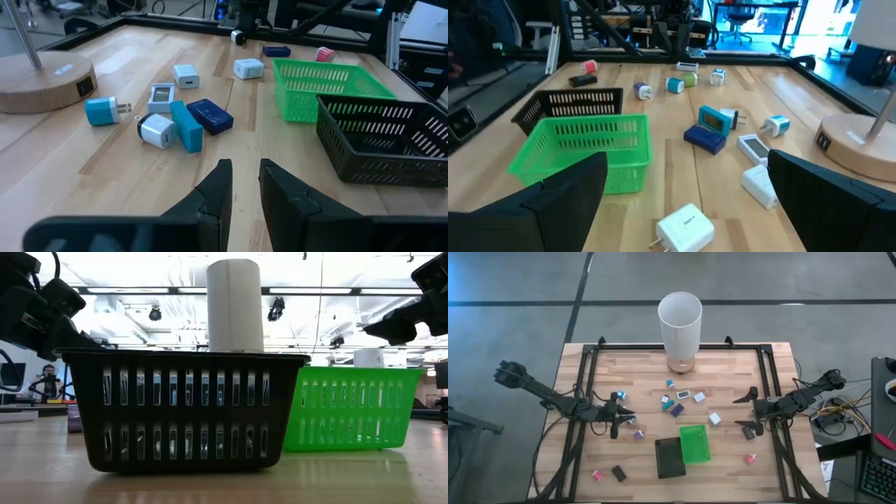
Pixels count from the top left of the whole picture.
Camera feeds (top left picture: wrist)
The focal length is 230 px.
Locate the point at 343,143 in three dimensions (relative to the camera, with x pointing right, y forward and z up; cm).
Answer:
(11.3, 21.9, -1.5)

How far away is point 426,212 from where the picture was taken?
0.718ft

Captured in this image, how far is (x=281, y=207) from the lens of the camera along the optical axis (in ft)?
0.25

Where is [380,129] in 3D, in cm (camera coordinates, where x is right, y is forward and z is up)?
(20.8, 30.3, -0.1)

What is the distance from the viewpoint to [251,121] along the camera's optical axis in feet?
1.05

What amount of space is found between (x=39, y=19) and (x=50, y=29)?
554mm

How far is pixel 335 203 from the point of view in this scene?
0.210 feet

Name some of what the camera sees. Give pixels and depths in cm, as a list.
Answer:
- teal block [186,126]: 24.8 cm
- white cube [158,131]: 24.6 cm
- teal plug [101,110]: 27.4 cm

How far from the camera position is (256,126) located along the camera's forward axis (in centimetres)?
31.4

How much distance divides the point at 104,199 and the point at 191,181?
0.08 meters

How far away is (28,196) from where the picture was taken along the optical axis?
0.658 ft

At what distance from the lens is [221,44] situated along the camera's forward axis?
0.59 meters

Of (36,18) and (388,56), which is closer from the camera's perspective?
(388,56)

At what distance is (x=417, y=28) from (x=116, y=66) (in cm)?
430.5

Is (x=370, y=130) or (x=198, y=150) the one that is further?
(x=370, y=130)

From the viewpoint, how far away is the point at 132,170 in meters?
0.23

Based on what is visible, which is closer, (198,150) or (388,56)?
(198,150)
